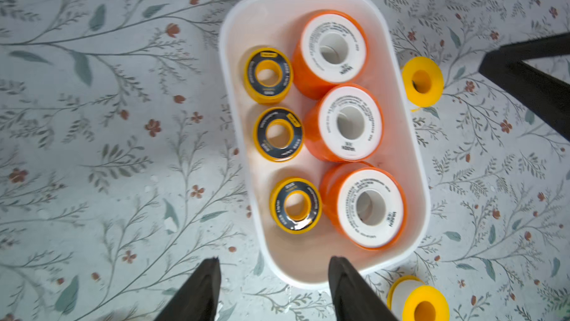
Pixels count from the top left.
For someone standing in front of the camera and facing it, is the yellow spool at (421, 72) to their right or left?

left

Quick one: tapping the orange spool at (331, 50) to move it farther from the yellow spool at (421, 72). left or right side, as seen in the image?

right

